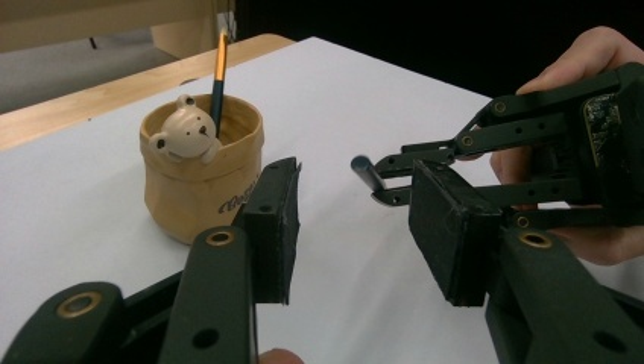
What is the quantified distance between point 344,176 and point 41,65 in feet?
7.214

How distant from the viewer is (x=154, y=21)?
1504 millimetres

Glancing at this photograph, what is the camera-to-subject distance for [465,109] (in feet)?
1.442

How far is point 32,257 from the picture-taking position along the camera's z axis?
211 millimetres

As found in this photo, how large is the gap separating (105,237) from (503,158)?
26.5cm

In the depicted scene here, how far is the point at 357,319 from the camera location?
20.7cm

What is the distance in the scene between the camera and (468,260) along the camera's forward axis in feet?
0.245

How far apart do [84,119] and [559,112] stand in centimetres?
42.9

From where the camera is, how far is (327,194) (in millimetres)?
289

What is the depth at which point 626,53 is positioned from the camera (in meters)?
0.151

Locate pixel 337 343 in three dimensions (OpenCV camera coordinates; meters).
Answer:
(0.009, 0.095, 0.194)

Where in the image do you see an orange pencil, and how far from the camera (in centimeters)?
(220, 72), 23.5 centimeters

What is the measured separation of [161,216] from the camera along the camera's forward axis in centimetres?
21.7

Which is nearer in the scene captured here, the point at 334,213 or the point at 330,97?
the point at 334,213

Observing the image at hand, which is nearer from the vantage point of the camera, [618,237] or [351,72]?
[618,237]

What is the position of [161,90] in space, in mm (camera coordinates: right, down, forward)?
(-209, -120, 427)

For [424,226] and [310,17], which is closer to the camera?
[424,226]

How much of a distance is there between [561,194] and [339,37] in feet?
4.005
